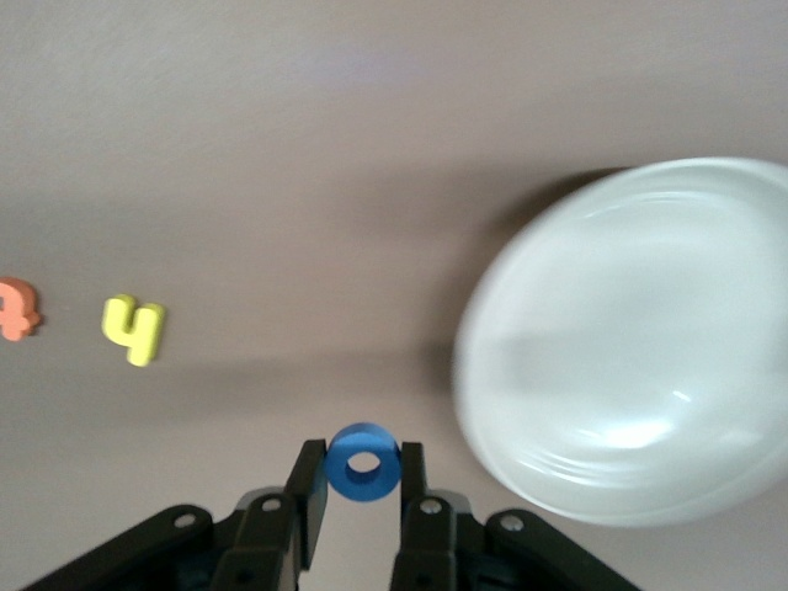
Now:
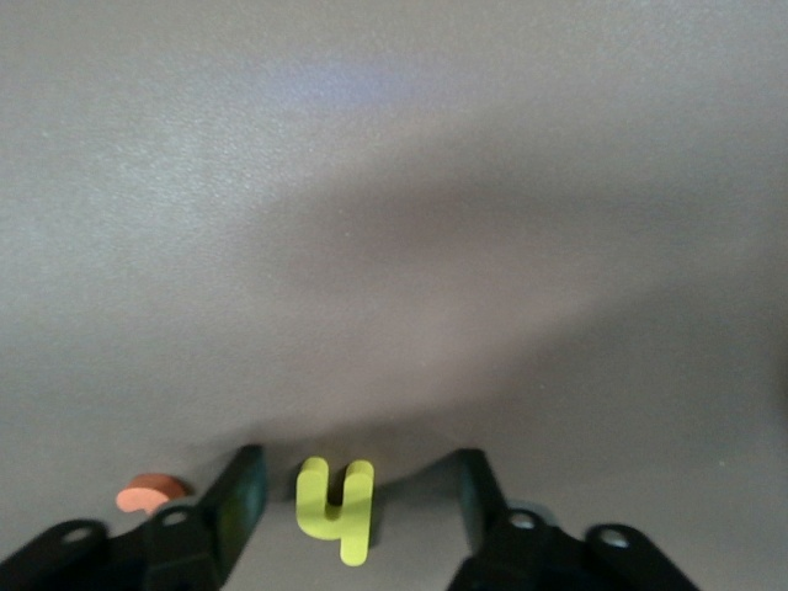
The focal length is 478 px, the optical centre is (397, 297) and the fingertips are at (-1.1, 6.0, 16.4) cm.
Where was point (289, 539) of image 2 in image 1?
[93, 337]
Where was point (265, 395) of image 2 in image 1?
[97, 246]
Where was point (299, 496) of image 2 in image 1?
[106, 313]
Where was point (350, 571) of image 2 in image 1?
[133, 369]
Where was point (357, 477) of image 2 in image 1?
[149, 312]
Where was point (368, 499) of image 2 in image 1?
[155, 329]
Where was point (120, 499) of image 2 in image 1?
out of view
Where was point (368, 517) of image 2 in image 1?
[153, 340]
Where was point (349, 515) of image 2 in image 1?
[139, 334]
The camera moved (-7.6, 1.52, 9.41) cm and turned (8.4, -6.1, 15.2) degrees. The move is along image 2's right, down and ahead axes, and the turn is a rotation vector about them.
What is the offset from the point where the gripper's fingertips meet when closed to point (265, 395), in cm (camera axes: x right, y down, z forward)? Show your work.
In image 1: (97, 246)
Lens distortion: small
Without the rotation = (97, 246) rotated by (-8.4, 6.1, -15.2) degrees = (168, 386)
Parallax in x = 168 − 265 = -97 px
Pixels from centre = 168 − 397 = -229 px
Depth = (focal length × move right − pixels from centre × move ahead) / parallax = (478 × (-7.6) − (-229) × 9.41) / (-97) = (-3632.8 − (-2154.89)) / (-97) = -1477.91 / (-97) = 15.2 cm
Right of the camera = (x − centre x) × depth / focal length = (265 − 397) × 15.2 / 478 = -4.2 cm
Down from the camera = (y − centre y) × depth / focal length = (395 − 297) × 15.2 / 478 = 3.1 cm
Offset = (right, down, depth) − fingertips = (-4.2, 3.1, 15.2) − (-1.1, 6.0, 16.4) = (-3.1, -2.9, -1.2) cm
If I closed now, would that point be between the fingertips? no
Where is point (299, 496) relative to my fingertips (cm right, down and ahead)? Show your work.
In image 1: (106, 313)
Lens distortion: small
Without the rotation = (106, 313) rotated by (-8.4, 6.1, -15.2) degrees = (187, 448)
Parallax in x = 187 − 299 = -112 px
Pixels from centre = 187 − 397 = -210 px
Depth = (focal length × move right − pixels from centre × move ahead) / parallax = (478 × (-7.6) − (-210) × 9.41) / (-112) = (-3632.8 − (-1976.1)) / (-112) = -1656.7 / (-112) = 14.8 cm
Right of the camera = (x − centre x) × depth / focal length = (299 − 397) × 14.8 / 478 = -3.0 cm
Down from the camera = (y − centre y) × depth / focal length = (496 − 297) × 14.8 / 478 = 6.2 cm
Offset = (right, down, depth) − fingertips = (-3.0, 6.2, 14.8) − (-1.1, 6.0, 16.4) = (-1.9, 0.2, -1.6) cm
If I closed now, would that point be between the fingertips? yes
